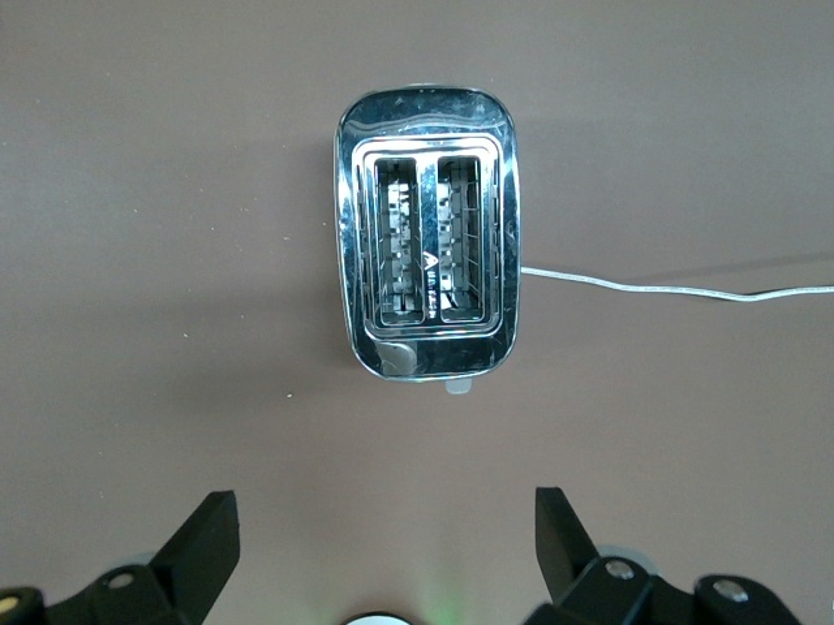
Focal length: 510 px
To line the hand up with the toaster at x=428, y=267, how far left or right, and how far up or down (cm)? Round it. Write numbers in words.
Right: two centimetres, up: seven centimetres.
How far in the gripper's pointing direction does the toaster at x=428, y=267 lie beyond the fingertips (cm)? Round it. Write numbers in words.
Twenty-seven centimetres.
